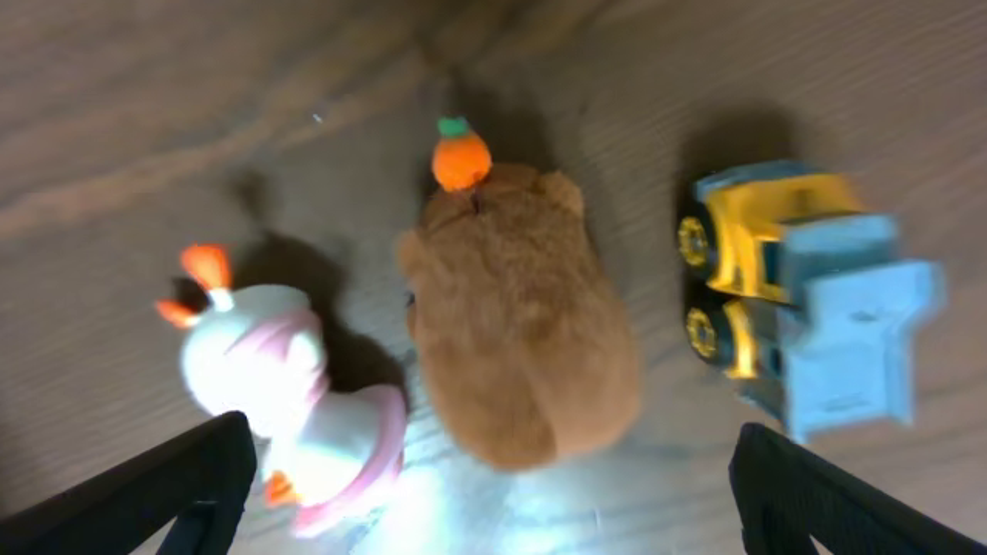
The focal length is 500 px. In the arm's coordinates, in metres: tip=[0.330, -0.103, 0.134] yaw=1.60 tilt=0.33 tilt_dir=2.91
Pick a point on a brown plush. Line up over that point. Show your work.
Brown plush: pixel (522, 333)
Where the gripper would land: (471, 359)
Error right in the image: about 0.015 m
Error up in the image: about 0.010 m
Image right, in the arm's axes = (cos(yaw), sin(yaw)) = (cos(1.60), sin(1.60)) = (-0.029, 1.000)
Image up, in the arm's axes = (-sin(yaw), cos(yaw)) = (-1.000, -0.029)
Move = error right * image right + error up * image up = 0.015 * (-0.029, 1.000) + 0.010 * (-1.000, -0.029) = (-0.010, 0.015) m
New position = tip + move = (0.330, -0.103) + (-0.010, 0.015) = (0.320, -0.088) m
Distance to move = sqrt((-0.010)^2 + 0.015^2) = 0.018 m
Lined up to begin with (within 0.02 m)? 0.018 < 0.02, so yes
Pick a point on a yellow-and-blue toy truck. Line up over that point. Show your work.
Yellow-and-blue toy truck: pixel (802, 309)
Where the gripper would land: (471, 359)
Error right in the image: about 0.114 m
Error up in the image: about 0.015 m
Image right, in the arm's axes = (cos(yaw), sin(yaw)) = (cos(1.60), sin(1.60)) = (-0.029, 1.000)
Image up, in the arm's axes = (-sin(yaw), cos(yaw)) = (-1.000, -0.029)
Move = error right * image right + error up * image up = 0.114 * (-0.029, 1.000) + 0.015 * (-1.000, -0.029) = (-0.018, 0.114) m
New position = tip + move = (0.330, -0.103) + (-0.018, 0.114) = (0.312, 0.011) m
Distance to move = sqrt((-0.018)^2 + 0.114^2) = 0.115 m
Lined up to begin with (within 0.02 m)? 0.115 >= 0.02, so no
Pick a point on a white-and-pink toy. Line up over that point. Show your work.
White-and-pink toy: pixel (286, 392)
Where the gripper would land: (471, 359)
Error right in the image: about -0.070 m
Error up in the image: about -0.021 m
Image right, in the arm's axes = (cos(yaw), sin(yaw)) = (cos(1.60), sin(1.60)) = (-0.029, 1.000)
Image up, in the arm's axes = (-sin(yaw), cos(yaw)) = (-1.000, -0.029)
Move = error right * image right + error up * image up = -0.070 * (-0.029, 1.000) + (-0.021) * (-1.000, -0.029) = (0.023, -0.069) m
New position = tip + move = (0.330, -0.103) + (0.023, -0.069) = (0.353, -0.172) m
Distance to move = sqrt(0.023^2 + (-0.069)^2) = 0.073 m
Lined up to begin with (within 0.02 m)? 0.073 >= 0.02, so no
